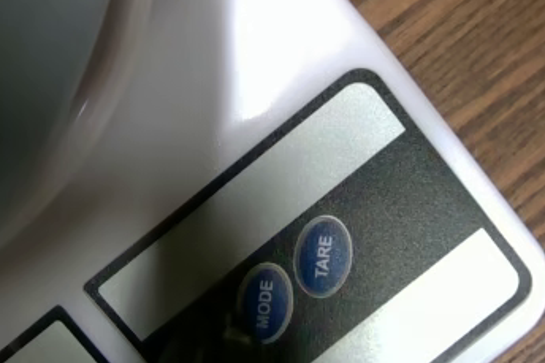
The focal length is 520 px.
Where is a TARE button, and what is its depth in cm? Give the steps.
Position in the image: (322, 257)
Opposite edges: (323, 216), (323, 297)
Span in the image = 297 - 216 = 81 px
Actual span ≈ 1.6 cm
Distance = focal length * actual span / span in the image = 520 * 1.6 / 81 = 10.3 cm
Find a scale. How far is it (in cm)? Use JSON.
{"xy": [279, 195], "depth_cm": 9.8}
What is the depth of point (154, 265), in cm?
9.8
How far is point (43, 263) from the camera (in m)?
0.098
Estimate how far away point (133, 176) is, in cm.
9.8
